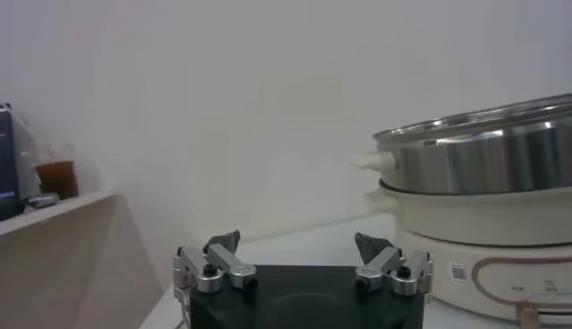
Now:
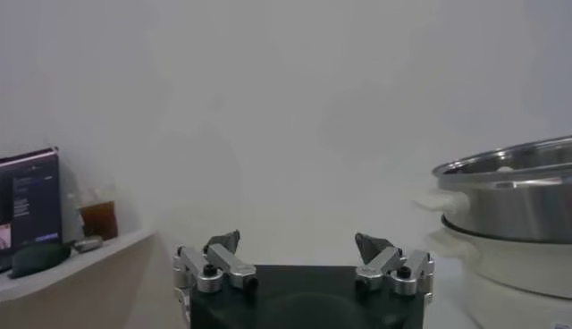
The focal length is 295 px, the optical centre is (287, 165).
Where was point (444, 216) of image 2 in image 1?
[381, 178]
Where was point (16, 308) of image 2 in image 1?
out of view
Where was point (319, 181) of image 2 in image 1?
[280, 146]
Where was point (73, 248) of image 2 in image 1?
[27, 204]
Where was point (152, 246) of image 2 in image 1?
[114, 206]
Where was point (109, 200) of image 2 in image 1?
[67, 160]
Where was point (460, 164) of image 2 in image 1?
[401, 131]
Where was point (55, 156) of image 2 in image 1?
[7, 113]
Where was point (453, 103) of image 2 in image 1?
[413, 74]
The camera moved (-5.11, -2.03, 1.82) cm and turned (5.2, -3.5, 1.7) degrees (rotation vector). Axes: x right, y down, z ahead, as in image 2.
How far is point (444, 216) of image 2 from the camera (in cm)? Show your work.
Match in image 1: (381, 178)
Lens distortion: small
Corrected for the turn = (381, 178) rotated by (-5.2, 3.5, -1.7) degrees = (403, 202)
Disparity in x = 403 - 444 = -41 px
Pixels from centre = 403 - 287 = 116 px
Depth = (focal length * move right - pixels from centre * move ahead) / disparity = (295 * (-5.11) - 116 * 1.82) / (-41) = (-1507.45 - 211.12) / (-41) = -1718.57 / (-41) = 41.9 cm
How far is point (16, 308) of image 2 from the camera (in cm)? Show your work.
Match in image 1: out of view, so can't triangulate
Estimated depth ~ 78.5 cm
